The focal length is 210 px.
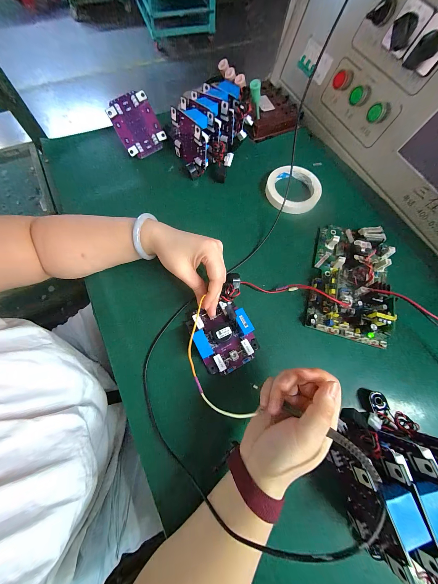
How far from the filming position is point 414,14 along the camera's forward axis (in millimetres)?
298

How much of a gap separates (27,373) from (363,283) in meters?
0.471

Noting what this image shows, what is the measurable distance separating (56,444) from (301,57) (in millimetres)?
781

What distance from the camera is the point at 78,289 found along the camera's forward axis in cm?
72.6

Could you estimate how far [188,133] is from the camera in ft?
1.254

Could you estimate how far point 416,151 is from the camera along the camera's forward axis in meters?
0.341

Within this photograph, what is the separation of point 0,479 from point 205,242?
294mm

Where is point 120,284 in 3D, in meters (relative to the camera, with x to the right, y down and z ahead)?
(-0.154, -0.011, 0.331)

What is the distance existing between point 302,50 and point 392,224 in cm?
41.1

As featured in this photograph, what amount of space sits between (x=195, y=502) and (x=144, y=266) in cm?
30.6

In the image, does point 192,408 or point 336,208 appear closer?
point 192,408

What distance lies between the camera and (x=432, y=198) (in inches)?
13.49

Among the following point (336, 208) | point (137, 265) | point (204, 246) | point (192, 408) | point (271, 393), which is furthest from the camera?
point (336, 208)

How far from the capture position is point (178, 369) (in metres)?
0.305

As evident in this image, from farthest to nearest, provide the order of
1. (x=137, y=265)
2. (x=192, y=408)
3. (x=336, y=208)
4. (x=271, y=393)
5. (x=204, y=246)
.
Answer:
1. (x=336, y=208)
2. (x=137, y=265)
3. (x=192, y=408)
4. (x=204, y=246)
5. (x=271, y=393)

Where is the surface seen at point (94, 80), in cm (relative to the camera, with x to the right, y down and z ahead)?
(-111.0, -188.0, 187.4)

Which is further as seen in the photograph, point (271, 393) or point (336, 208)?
point (336, 208)

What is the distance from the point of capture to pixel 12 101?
2.022 feet

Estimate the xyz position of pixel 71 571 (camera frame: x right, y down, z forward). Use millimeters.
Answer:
(-223, 422, 319)

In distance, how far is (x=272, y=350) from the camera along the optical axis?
0.330 meters

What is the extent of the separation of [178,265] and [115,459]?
0.393 metres

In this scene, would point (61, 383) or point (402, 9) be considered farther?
point (402, 9)

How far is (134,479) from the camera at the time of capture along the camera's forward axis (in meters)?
0.387
